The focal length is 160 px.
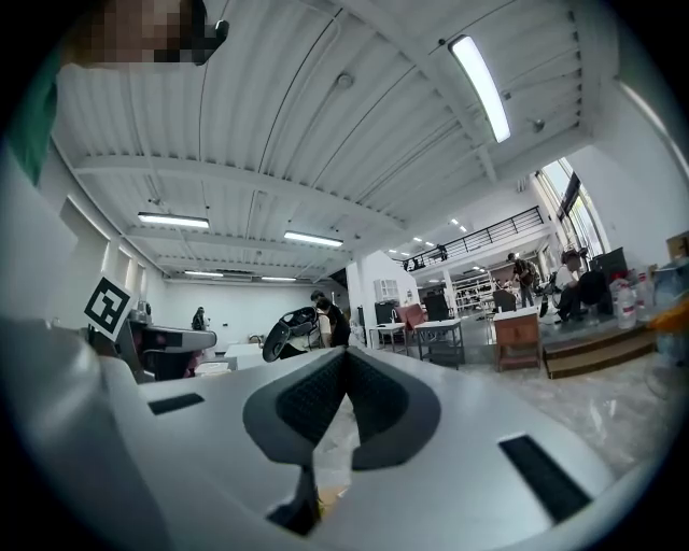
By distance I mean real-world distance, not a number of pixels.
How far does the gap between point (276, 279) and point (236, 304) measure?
172.3 cm

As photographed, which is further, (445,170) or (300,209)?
(300,209)

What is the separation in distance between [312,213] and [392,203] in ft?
4.901

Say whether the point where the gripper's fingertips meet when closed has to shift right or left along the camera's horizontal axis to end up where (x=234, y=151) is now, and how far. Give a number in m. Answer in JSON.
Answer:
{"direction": "left", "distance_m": 1.304}

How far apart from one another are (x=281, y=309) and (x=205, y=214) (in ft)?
13.729

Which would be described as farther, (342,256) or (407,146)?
(342,256)

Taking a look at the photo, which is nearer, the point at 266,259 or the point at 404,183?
the point at 404,183

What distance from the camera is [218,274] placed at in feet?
15.473

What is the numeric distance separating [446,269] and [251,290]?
8202 millimetres

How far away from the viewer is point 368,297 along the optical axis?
4447 millimetres

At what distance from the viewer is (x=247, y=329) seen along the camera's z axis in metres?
5.049

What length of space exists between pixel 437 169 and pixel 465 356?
319.3cm

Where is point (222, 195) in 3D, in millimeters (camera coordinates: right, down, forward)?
(-1919, -1095, 2051)

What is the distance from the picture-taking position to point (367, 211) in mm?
2897

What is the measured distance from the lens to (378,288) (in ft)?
18.361

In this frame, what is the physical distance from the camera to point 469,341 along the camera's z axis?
2532 millimetres

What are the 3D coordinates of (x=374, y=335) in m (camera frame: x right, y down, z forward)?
(0.734, 1.816, 4.023)

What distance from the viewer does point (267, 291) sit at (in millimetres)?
5643

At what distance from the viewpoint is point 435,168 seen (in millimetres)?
2053

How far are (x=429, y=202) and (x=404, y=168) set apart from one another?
1188 mm

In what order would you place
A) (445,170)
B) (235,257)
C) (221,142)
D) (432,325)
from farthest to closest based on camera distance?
1. (235,257)
2. (432,325)
3. (445,170)
4. (221,142)

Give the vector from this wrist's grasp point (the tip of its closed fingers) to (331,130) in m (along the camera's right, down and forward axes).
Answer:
(-0.155, -1.518, 1.355)

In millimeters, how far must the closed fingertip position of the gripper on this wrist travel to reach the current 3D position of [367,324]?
4381

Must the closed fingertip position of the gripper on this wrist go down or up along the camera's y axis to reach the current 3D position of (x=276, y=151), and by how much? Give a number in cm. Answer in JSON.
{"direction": "up", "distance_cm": 140.7}

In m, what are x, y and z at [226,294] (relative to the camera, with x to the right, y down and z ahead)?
(-4.292, 1.028, 5.043)

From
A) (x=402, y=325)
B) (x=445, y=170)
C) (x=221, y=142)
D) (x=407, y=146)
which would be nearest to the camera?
(x=221, y=142)

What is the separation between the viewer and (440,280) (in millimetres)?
7348
